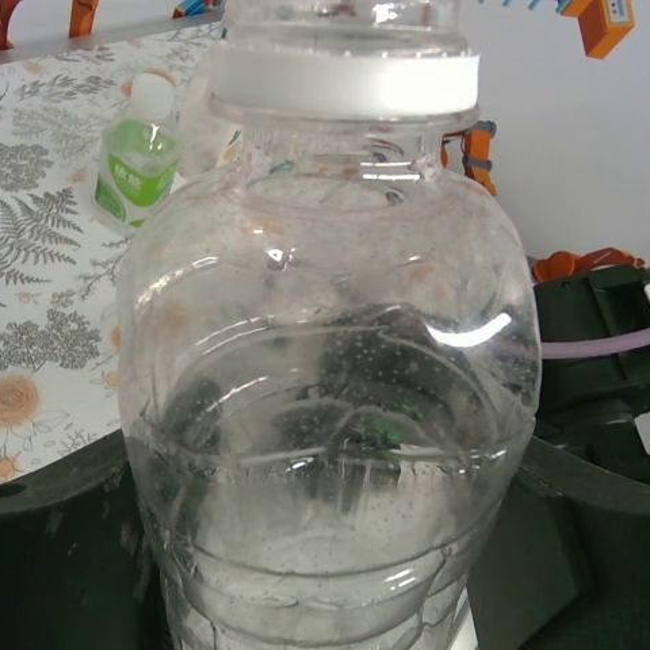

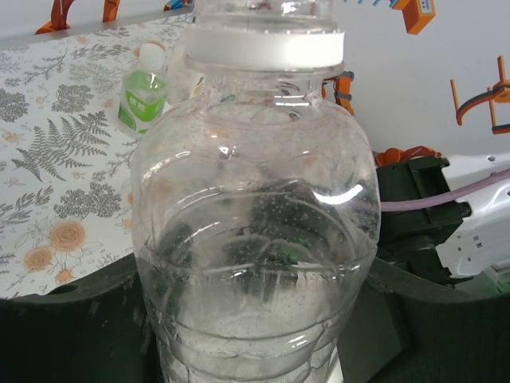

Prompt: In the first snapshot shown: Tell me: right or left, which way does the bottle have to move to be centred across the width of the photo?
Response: right

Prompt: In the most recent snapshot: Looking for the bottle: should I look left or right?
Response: left

